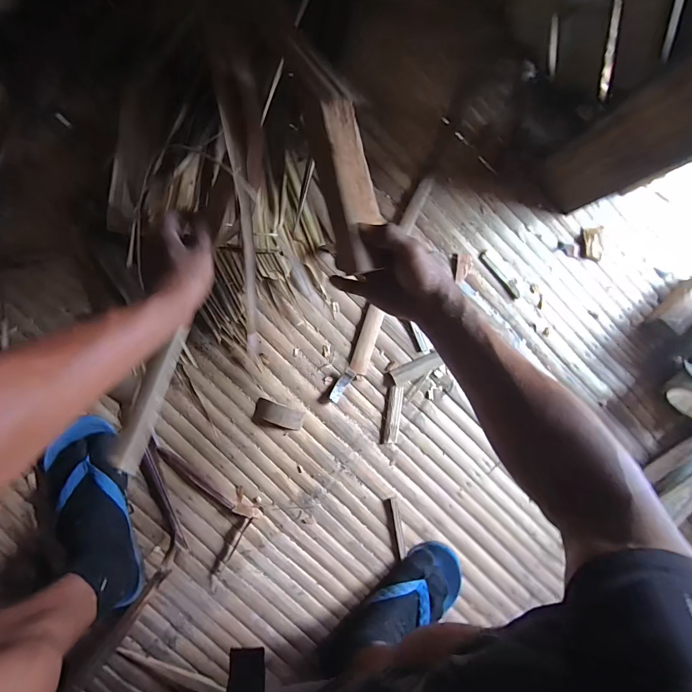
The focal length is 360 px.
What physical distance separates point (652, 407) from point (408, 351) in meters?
0.458

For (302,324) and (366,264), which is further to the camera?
(302,324)

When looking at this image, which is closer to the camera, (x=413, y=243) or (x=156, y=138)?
(x=413, y=243)

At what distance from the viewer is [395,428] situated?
56.7cm

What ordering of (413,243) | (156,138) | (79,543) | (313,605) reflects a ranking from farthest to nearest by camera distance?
(313,605) > (156,138) > (79,543) > (413,243)

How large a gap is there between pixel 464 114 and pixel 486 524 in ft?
2.196

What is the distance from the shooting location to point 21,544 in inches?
18.42

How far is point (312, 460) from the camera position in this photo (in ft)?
1.790

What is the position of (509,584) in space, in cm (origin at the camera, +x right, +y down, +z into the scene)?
(26.7, 39.6, 60.6)

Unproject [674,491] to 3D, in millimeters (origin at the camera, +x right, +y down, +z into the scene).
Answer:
(555, 248, 651)

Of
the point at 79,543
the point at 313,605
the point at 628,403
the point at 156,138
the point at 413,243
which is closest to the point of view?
the point at 413,243

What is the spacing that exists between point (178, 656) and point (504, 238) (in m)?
0.832

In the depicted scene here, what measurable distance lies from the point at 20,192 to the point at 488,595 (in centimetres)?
94.4

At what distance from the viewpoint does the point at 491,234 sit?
2.001 feet

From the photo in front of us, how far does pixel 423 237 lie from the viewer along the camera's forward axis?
58.5cm

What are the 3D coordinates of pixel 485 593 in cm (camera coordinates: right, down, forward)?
(23.3, 41.8, 61.3)

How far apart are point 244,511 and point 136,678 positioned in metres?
0.300

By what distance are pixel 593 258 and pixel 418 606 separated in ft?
2.062

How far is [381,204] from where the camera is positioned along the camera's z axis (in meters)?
0.577

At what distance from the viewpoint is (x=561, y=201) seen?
61.9 cm

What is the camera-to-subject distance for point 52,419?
231 mm

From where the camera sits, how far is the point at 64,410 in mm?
239

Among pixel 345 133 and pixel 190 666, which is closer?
pixel 345 133
